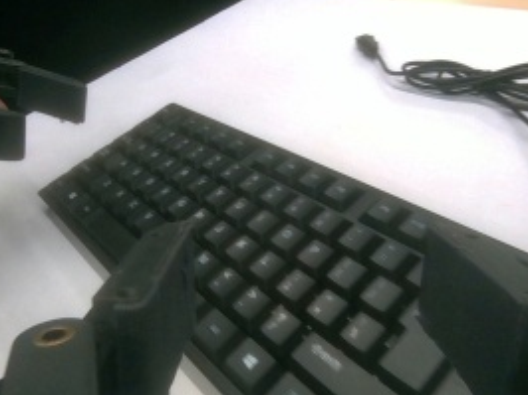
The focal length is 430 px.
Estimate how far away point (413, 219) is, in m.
0.205
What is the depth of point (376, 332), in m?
0.170
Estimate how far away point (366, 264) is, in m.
0.197
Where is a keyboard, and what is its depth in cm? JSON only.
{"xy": [312, 348], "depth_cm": 17.2}
